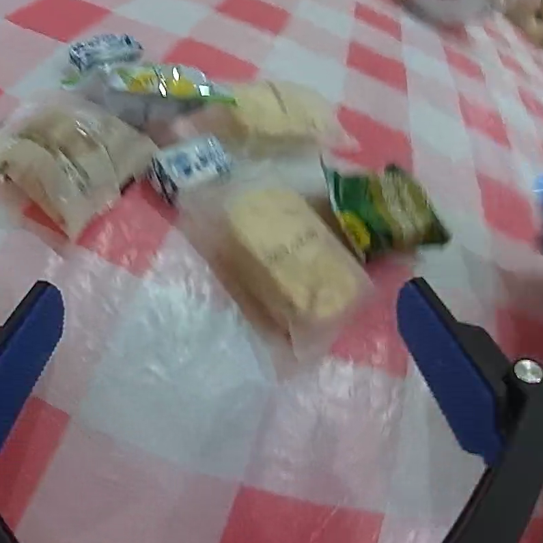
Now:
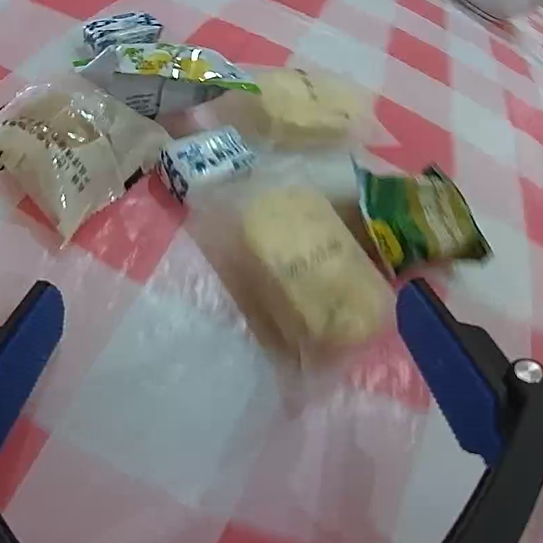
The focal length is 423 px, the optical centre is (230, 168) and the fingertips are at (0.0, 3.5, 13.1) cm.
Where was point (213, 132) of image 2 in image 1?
[194, 141]
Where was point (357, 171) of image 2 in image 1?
[325, 171]
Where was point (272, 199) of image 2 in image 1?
[252, 198]
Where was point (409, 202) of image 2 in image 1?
[373, 196]
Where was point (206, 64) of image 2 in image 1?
[188, 82]
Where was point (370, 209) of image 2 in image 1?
[339, 203]
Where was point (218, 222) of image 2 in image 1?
[206, 220]
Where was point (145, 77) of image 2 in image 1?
[135, 94]
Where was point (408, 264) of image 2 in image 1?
[377, 250]
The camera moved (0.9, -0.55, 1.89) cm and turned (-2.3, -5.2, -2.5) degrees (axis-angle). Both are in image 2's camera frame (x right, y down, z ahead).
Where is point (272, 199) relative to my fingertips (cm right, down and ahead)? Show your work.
Same point in image 1: (252, 198)
Lens distortion: small
With the camera's turn undone = (252, 198) rotated by (2.3, 5.2, 2.5) degrees = (290, 183)
Parallax in x = 290 − 272 = 18 px
Pixels from centre = 290 − 230 = 60 px
Depth = (focal length × move right − pixels from centre × move ahead) ÷ parallax = (423 × 0.9 − 60 × 1.89) ÷ 18 = (380.7 − 113.4) ÷ 18 = 267.3 ÷ 18 = 14.9 cm
Right of the camera = (x − centre x) × depth ÷ focal length = (272 − 230) × 14.9 ÷ 423 = 1.5 cm
Down from the camera = (y − centre y) × depth ÷ focal length = (199 − 168) × 14.9 ÷ 423 = 1.1 cm
Offset = (right, down, depth) − fingertips = (1.5, 1.1, 14.9) − (0.0, 3.5, 13.1) = (1.5, -2.4, 1.8) cm
If I closed now, would that point be between the fingertips? no
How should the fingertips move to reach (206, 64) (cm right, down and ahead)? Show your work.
Same point in image 1: (188, 82)
Lens distortion: small
With the camera's turn undone = (188, 82) rotated by (2.3, 5.2, 2.5) degrees = (230, 64)
Parallax in x = 230 − 206 = 24 px
Pixels from centre = 230 − 230 = 0 px
Depth = (focal length × move right − pixels from centre × move ahead) ÷ parallax = (423 × 0.9 − 0 × 1.89) ÷ 24 = (380.7 − 0) ÷ 24 = 380.7 ÷ 24 = 15.9 cm
Right of the camera = (x − centre x) × depth ÷ focal length = (206 − 230) × 15.9 ÷ 423 = -0.9 cm
Down from the camera = (y − centre y) × depth ÷ focal length = (64 − 168) × 15.9 ÷ 423 = -3.9 cm
Offset = (right, down, depth) − fingertips = (-0.9, -3.9, 15.9) − (0.0, 3.5, 13.1) = (-0.9, -7.4, 2.8) cm
If I closed now, would that point be between the fingertips? no
